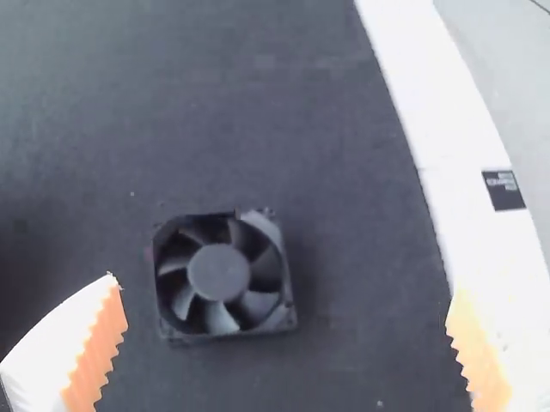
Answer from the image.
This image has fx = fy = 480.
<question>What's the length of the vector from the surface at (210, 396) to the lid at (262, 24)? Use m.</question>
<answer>I don't see any lid in this image.</answer>
<question>0.7m — is the fan closer than that to the camera?</question>
<answer>yes</answer>
<question>Okay, the surface at (162, 290) versus the surface at (236, 97): which one's closer to the camera?</question>
<answer>the surface at (162, 290)</answer>
<question>Distance of the surface at (113, 170) from the lens? Use m.</question>
<answer>0.374m</answer>
